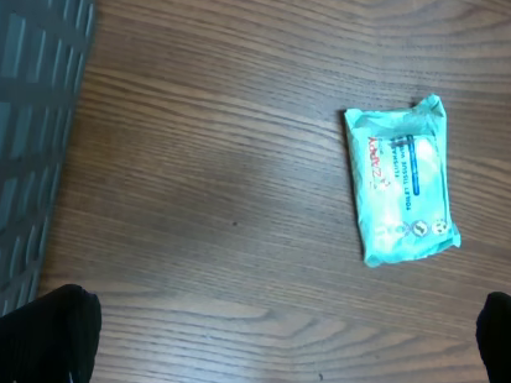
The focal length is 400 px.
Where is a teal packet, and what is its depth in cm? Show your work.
Pixel: (397, 137)
Opposite edges: (394, 110), (413, 259)
Apparent span = √((413 − 394)² + (259 − 110)²) = 150 px
True span ≈ 12.1 cm
Distance = focal length × true span / apparent span = 400 × 12.1 / 150 = 32.3 cm
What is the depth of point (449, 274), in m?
0.349
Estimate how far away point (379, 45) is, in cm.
32.4
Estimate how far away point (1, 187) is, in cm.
19.0
